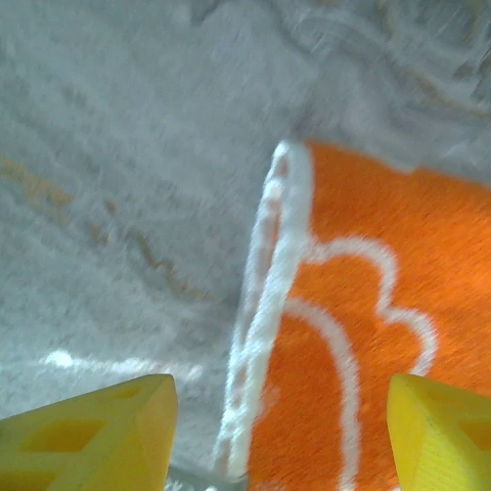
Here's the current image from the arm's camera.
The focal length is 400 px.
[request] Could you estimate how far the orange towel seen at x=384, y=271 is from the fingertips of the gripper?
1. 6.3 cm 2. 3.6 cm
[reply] 1
